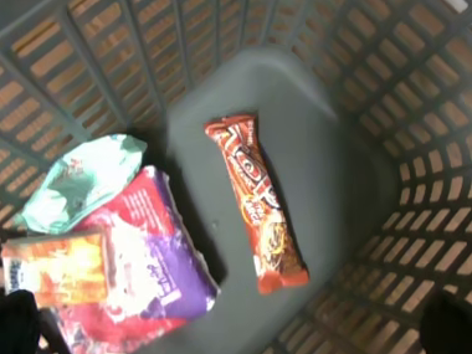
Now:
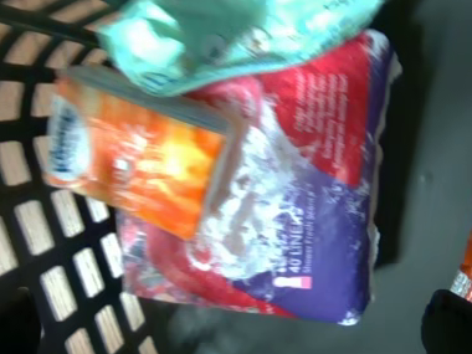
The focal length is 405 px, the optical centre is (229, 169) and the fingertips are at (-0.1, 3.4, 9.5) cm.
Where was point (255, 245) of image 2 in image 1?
[142, 287]
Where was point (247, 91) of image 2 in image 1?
[102, 214]
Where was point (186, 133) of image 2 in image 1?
[81, 240]
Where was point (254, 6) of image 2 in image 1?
[89, 178]
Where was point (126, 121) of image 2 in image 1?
[49, 250]
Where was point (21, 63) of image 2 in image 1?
out of view
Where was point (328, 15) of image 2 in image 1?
[122, 167]
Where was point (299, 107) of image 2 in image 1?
[130, 210]
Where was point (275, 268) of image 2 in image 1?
[158, 294]
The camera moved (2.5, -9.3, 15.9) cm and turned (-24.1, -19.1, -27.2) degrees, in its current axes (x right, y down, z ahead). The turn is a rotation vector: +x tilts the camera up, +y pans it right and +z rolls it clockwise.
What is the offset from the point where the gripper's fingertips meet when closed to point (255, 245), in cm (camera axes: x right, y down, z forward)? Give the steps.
In image 1: (142, 287)
Lens distortion: small
With the camera's turn undone = (142, 287) rotated by (24.1, 19.1, 27.2) degrees = (273, 98)
Parallax in y = 98 - 245 = -147 px
Pixels from centre = 98 - 169 = -71 px
Depth = (focal length × move down - pixels from centre × move ahead) / parallax = (405 × (-9.3) - (-71) × 15.9) / (-147) = (-3766.5 - (-1128.9)) / (-147) = -2637.6 / (-147) = 17.9 cm
Right of the camera = (x - centre x) × depth / focal length = (255 - 229) × 17.9 / 405 = 1.1 cm
Down from the camera = (y - centre y) × depth / focal length = (245 - 169) × 17.9 / 405 = 3.4 cm
From the fingertips = (right, down, depth) - fingertips = (1.1, 3.4, 17.9) - (-0.1, 3.4, 9.5) = (1.2, 0.0, 8.4) cm
Between the fingers? no
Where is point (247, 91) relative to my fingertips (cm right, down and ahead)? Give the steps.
In image 1: (102, 214)
Lens distortion: small
With the camera's turn undone = (102, 214) rotated by (24.1, 19.1, 27.2) degrees = (269, 13)
Parallax in y = 13 - 91 = -78 px
Pixels from centre = 13 - 169 = -156 px
Depth = (focal length × move down - pixels from centre × move ahead) / parallax = (405 × (-9.3) - (-156) × 15.9) / (-78) = (-3766.5 - (-2480.4)) / (-78) = -1286.1 / (-78) = 16.5 cm
Right of the camera = (x - centre x) × depth / focal length = (247 - 229) × 16.5 / 405 = 0.7 cm
Down from the camera = (y - centre y) × depth / focal length = (91 - 169) × 16.5 / 405 = -3.2 cm
From the fingertips = (right, down, depth) - fingertips = (0.7, -3.2, 16.5) - (-0.1, 3.4, 9.5) = (0.8, -6.6, 7.0) cm
Between the fingers? no
